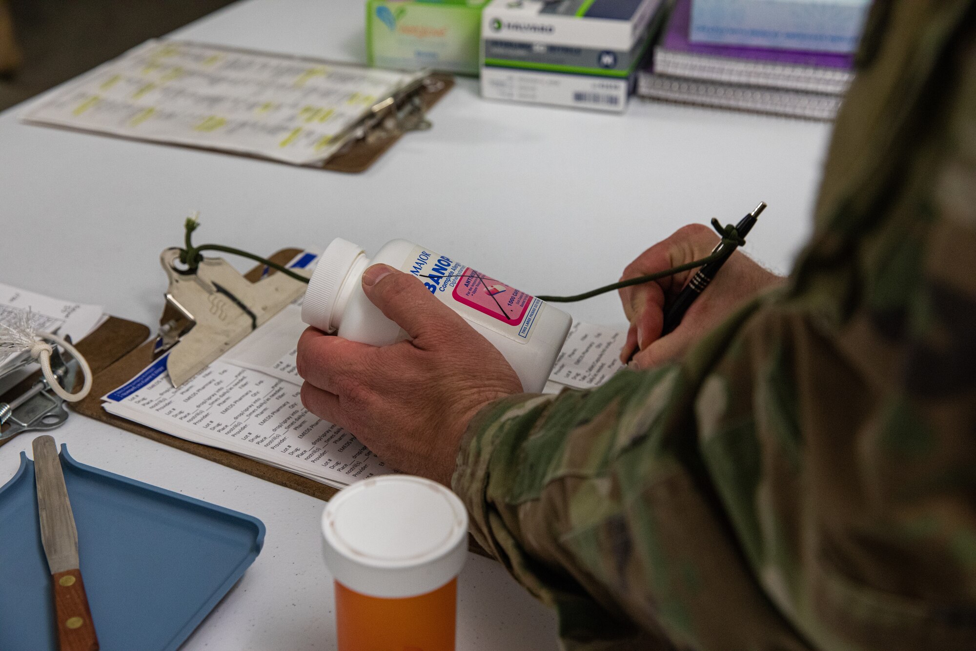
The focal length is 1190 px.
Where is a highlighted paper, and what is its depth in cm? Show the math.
Location: (223, 99)
Opposite edges: (30, 111), (416, 78)
Apparent span = sqrt((416 - 30)**2 + (111 - 78)**2) = 387 px
Physical span ~ 28.1 cm
Distance = focal length * physical span / apparent span = 1190 * 28.1 / 387 = 86.4 cm
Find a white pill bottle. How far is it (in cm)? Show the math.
Location: (454, 288)
Opposite edges: (311, 277), (565, 335)
Apparent span = sqrt((565 - 311)**2 + (335 - 277)**2) = 261 px
Physical span ~ 11.7 cm
Distance = focal length * physical span / apparent span = 1190 * 11.7 / 261 = 53.3 cm
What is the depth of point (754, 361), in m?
0.365
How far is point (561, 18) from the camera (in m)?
0.823
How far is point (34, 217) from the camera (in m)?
0.719
